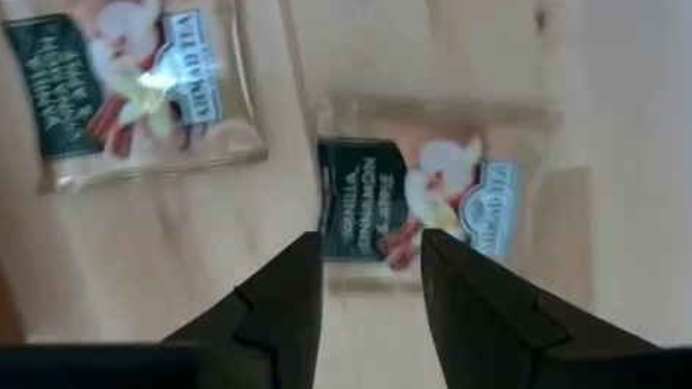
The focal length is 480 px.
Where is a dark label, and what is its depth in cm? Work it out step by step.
Position in the image: (45, 39)
Edges: (40, 18), (80, 154)
Span in the image = √((80 - 40)² + (154 - 18)²) = 142 px
Physical span ≈ 4.2 cm
Distance = focal length · physical span / span in the image = 480 · 4.2 / 142 = 14.2 cm
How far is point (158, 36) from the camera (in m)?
0.142
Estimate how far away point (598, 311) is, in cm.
17.3
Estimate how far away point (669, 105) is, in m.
0.153
